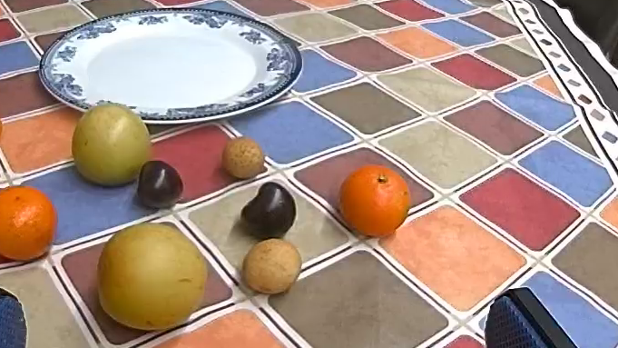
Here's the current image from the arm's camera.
If a robot correctly reported which side of the dark fruit located at (270, 214) the yellow-green fruit located at (149, 268) is on, what did it report, right or left?
1) left
2) right
1
Which side of the yellow-green fruit located at (149, 268) is the midpoint between the yellow-green fruit located at (149, 268) and the dark fruit located at (270, 214), right or left?
1) left
2) right
2
